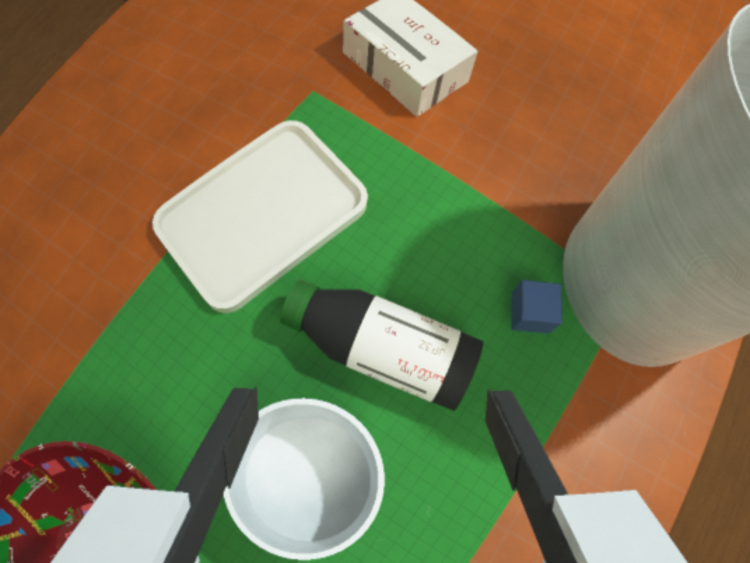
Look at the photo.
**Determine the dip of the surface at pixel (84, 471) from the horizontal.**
approx. 54 deg

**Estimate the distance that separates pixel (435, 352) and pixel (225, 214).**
approx. 17.7 cm

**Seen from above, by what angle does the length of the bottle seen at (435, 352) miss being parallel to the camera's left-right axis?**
approx. 23 deg

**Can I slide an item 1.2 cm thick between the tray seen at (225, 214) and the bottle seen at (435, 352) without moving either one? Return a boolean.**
true

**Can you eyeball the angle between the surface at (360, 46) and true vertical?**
approx. 0 deg

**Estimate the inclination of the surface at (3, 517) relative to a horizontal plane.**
approx. 59 deg

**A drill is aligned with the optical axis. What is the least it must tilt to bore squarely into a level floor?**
approx. 20 deg

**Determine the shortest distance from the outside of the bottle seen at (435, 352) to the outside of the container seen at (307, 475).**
approx. 2.9 cm

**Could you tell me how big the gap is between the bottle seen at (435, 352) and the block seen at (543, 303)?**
approx. 3.0 cm

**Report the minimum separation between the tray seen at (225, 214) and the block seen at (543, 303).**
approx. 11.5 cm

